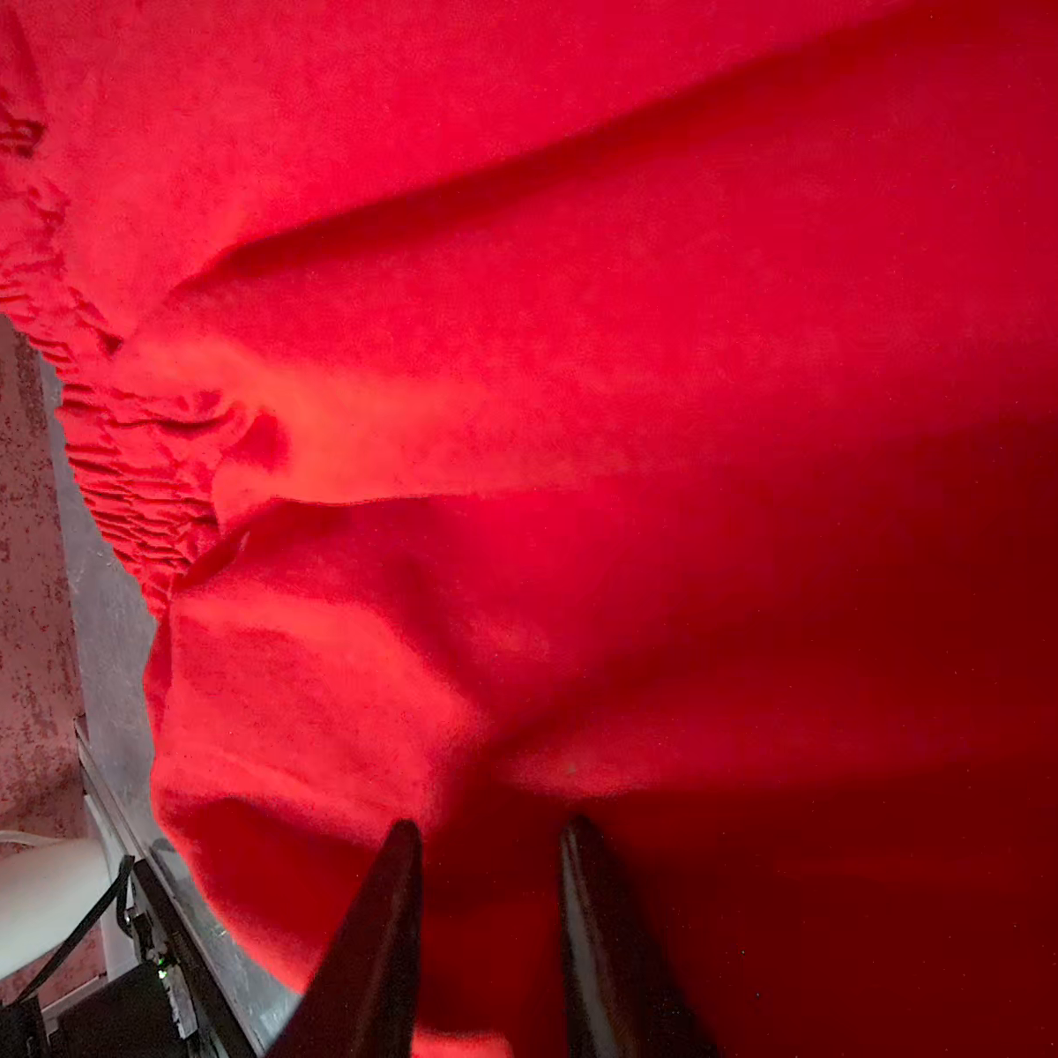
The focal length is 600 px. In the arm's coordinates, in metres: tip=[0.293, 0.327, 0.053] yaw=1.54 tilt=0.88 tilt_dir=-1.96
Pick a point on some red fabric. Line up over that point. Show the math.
Red fabric: pixel (699, 420)
Where the gripper would land: (486, 846)
Gap right in the image ≈ 0.029 m
Gap up in the image ≈ 0.065 m
Image right, in the arm's axes = (cos(yaw), sin(yaw)) = (cos(1.54), sin(1.54)) = (0.031, 1.000)
Image up, in the arm's axes = (-sin(yaw), cos(yaw)) = (-1.000, 0.031)
Move = gap right · image right + gap up · image up = 0.029 · (0.031, 1.000) + 0.065 · (-1.000, 0.031) = (-0.064, 0.031) m
New position = tip + move = (0.293, 0.327) + (-0.064, 0.031) = (0.229, 0.358) m
Distance to move = √((-0.064)² + 0.031²) = 0.071 m
Lined up already (within 0.02 m)? 0.071 ≥ 0.02, so no
